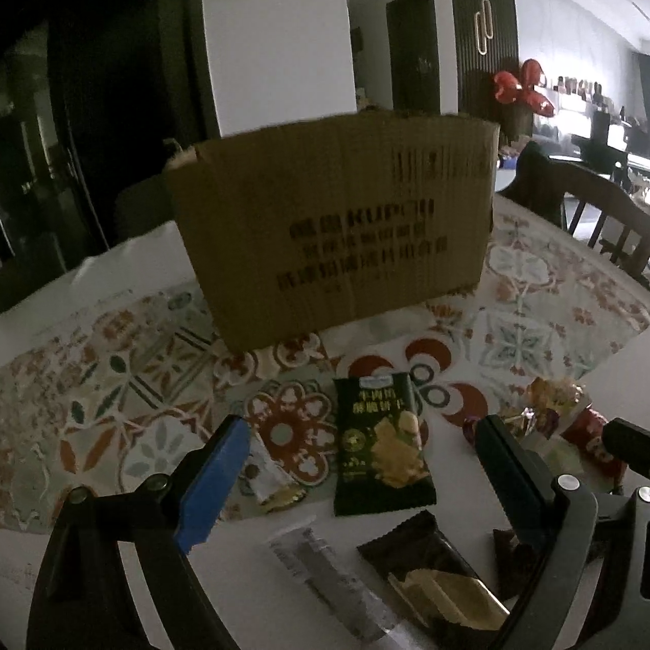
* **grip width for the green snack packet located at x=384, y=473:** 0.05 metres
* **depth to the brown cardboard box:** 0.19 metres
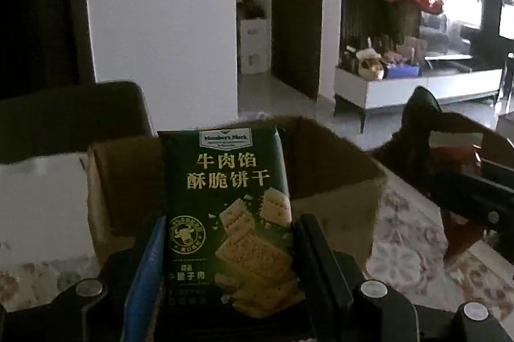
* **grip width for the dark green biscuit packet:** 0.04 metres
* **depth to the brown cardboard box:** 0.34 metres
